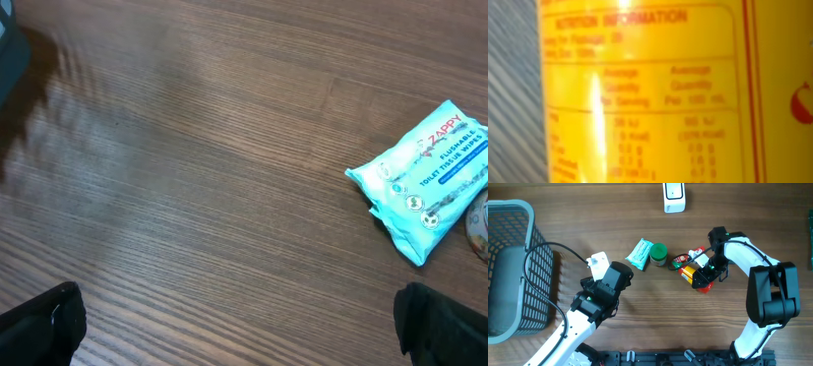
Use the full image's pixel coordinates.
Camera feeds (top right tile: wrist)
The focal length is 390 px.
In the comparison between the spot at pixel x=529, y=166 and the nutrition panel at x=642, y=129, the closer to the camera is the nutrition panel at x=642, y=129.
As the crow flies, the nutrition panel at x=642, y=129 to the spot at pixel x=715, y=20 is 18 millimetres.
The image puts the spot at pixel x=606, y=111 at a depth of 59 millimetres.
From where the picture was taken, the spot at pixel x=565, y=99 is about 64 millimetres away.
The direct distance between the spot at pixel x=529, y=166 and the spot at pixel x=606, y=111 works out to 96 millimetres.
The spot at pixel x=715, y=20 is at a depth of 54 millimetres.
